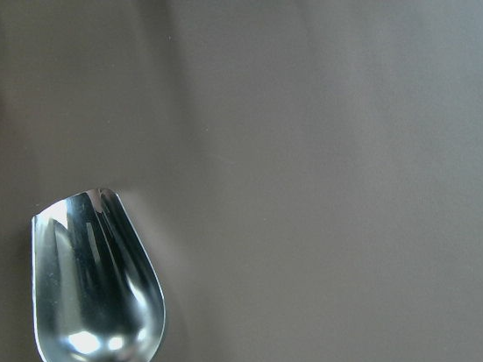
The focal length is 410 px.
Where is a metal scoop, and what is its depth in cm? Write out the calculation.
Position in the image: (97, 294)
Edge pixels: (33, 305), (163, 304)
Span in pixels = sqrt((163 - 33)^2 + (305 - 304)^2) = 130 px
Actual span: about 9.8 cm
Depth = focal length * actual span / span in pixels = 410 * 9.8 / 130 = 30.9 cm
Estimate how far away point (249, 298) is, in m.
0.331
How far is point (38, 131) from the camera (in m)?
0.330
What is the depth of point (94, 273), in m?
0.309
